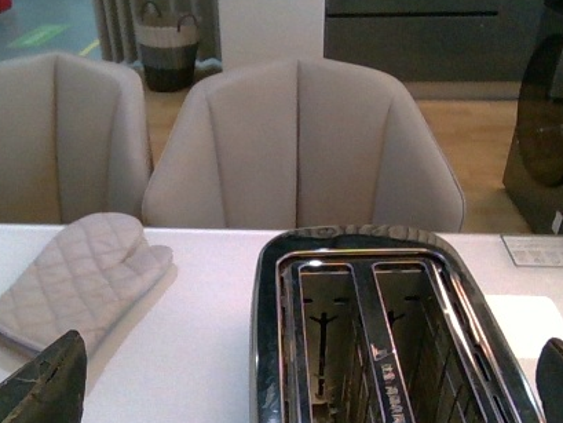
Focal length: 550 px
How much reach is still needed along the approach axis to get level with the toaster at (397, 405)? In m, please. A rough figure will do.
Approx. 0.13m.

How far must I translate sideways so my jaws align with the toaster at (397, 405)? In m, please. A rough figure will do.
Right 0.06m.

